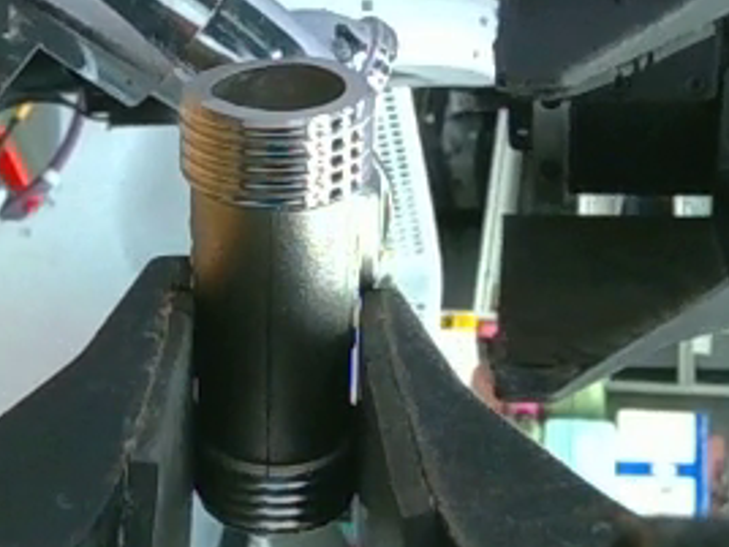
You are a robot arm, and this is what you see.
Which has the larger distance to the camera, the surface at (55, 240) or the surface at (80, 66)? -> surface at (55, 240)
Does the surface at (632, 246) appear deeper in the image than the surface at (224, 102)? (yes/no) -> yes
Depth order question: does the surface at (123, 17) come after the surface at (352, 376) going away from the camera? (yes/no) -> yes
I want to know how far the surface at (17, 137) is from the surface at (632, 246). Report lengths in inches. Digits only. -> 15.4
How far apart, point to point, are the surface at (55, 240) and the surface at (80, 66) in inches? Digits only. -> 6.7
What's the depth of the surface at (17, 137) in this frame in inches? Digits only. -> 22.9
